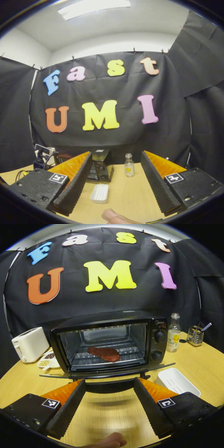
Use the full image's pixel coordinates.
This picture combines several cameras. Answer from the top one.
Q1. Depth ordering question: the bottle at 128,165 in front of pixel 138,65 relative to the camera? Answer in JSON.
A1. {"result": true}

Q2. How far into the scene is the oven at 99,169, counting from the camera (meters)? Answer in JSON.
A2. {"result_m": 0.460}

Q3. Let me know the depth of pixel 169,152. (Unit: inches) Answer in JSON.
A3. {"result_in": 30.6}

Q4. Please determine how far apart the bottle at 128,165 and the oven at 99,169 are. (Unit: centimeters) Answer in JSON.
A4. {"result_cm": 18.3}

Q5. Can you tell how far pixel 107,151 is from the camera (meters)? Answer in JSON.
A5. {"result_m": 0.630}

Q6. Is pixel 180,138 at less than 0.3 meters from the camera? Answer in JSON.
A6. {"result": false}

